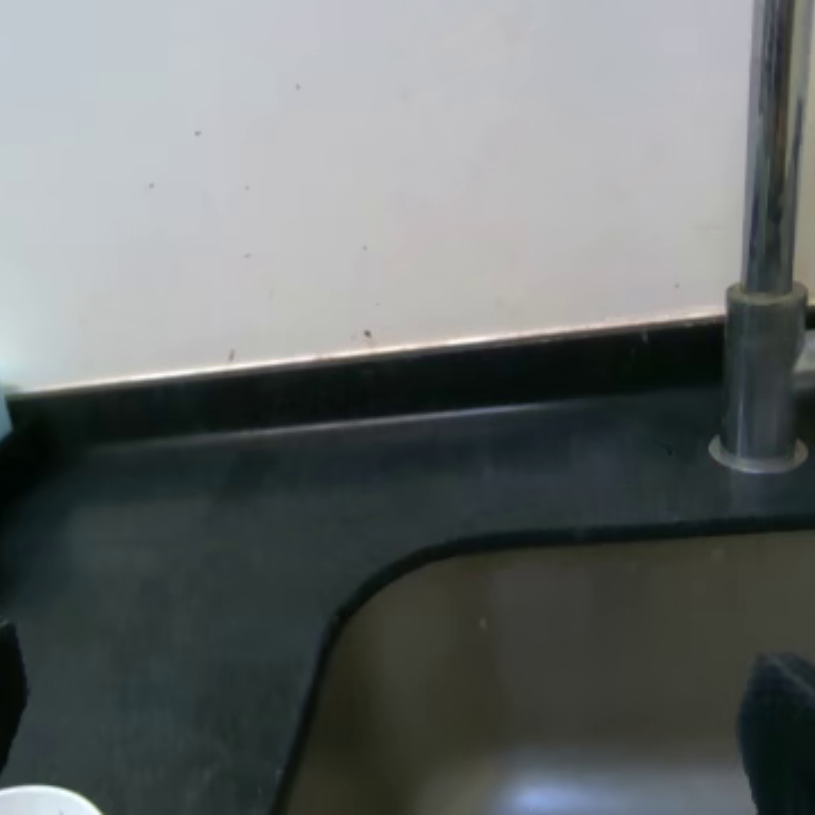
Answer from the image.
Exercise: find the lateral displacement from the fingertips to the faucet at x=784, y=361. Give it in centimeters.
From here, 19.6 centimeters to the right.
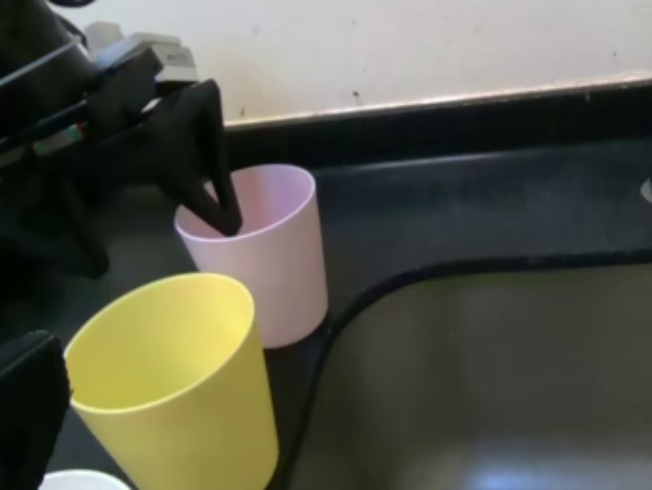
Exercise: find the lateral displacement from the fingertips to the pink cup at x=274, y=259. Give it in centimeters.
From here, 4.9 centimeters to the left.
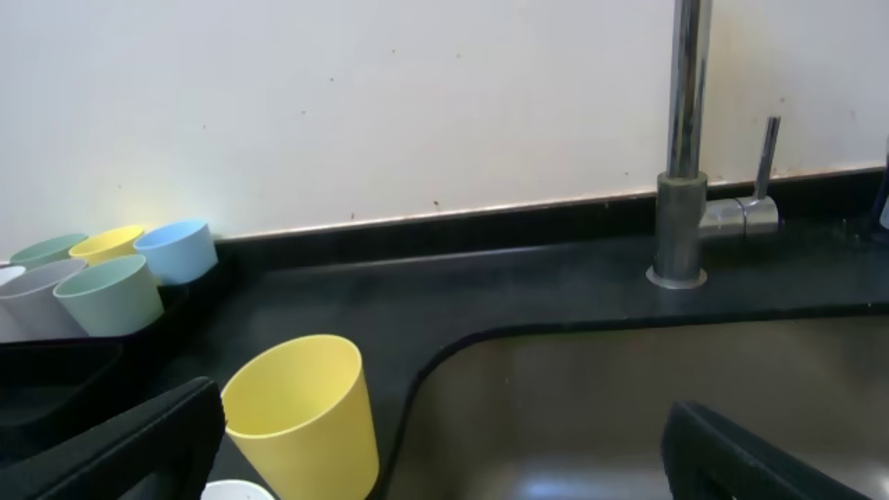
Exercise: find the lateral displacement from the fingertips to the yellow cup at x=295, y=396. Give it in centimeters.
From here, 9.2 centimeters to the left.
